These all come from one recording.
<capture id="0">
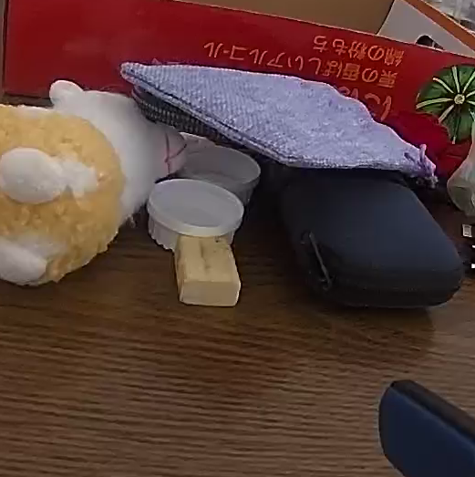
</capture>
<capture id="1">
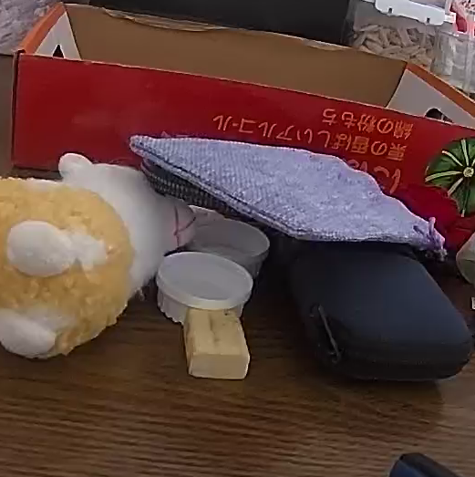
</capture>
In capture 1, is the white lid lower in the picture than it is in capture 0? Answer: yes
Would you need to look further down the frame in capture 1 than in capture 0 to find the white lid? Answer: yes
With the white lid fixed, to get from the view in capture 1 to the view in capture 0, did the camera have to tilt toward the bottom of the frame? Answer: yes
